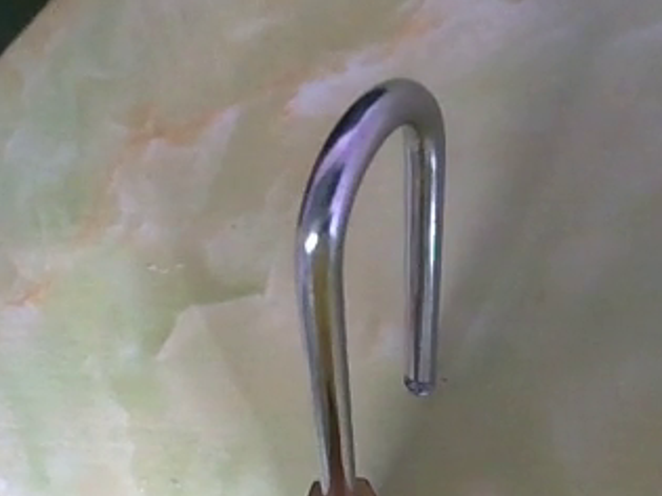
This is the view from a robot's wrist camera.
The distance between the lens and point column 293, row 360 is 13 centimetres.
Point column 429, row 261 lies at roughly 11 centimetres from the camera.
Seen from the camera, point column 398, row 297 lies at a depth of 12 centimetres.
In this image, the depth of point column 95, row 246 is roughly 15 centimetres.
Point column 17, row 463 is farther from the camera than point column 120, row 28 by 3 centimetres.
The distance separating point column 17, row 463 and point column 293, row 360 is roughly 7 centimetres.
